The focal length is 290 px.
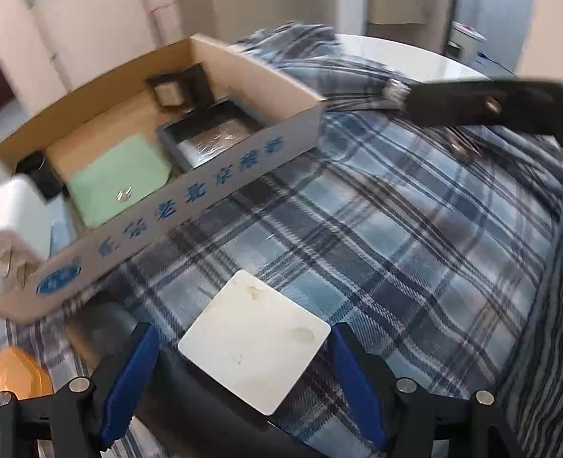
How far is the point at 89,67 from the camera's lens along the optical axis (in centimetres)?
107.7

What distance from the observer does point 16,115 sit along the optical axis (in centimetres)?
199.2

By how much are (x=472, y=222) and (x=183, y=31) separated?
1.650m

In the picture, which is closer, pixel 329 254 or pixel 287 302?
pixel 287 302

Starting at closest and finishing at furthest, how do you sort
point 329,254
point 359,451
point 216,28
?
point 359,451
point 329,254
point 216,28

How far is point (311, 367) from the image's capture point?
0.120 meters

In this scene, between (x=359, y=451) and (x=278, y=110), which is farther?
(x=278, y=110)

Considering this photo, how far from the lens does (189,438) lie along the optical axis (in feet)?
0.297

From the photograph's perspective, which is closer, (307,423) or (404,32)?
(307,423)

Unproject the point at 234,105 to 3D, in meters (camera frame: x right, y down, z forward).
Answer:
(-0.034, -0.095, 0.208)

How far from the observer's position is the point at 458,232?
16.2 centimetres

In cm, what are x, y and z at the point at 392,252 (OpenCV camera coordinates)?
(6.3, 1.2, 15.7)

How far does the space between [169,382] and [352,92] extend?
24.6 cm

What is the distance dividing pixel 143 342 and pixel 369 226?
0.438ft

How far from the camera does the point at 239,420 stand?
9.8cm

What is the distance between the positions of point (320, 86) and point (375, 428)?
23.6 cm

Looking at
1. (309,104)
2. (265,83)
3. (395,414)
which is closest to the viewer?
(395,414)

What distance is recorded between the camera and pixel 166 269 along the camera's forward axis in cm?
15.1

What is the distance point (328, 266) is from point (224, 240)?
0.196ft

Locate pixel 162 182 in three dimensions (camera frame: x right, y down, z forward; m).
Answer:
(-0.077, -0.032, 0.178)

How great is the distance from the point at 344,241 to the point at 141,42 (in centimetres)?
159.7

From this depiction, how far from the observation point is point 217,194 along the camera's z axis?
0.557ft

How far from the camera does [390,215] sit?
0.171m
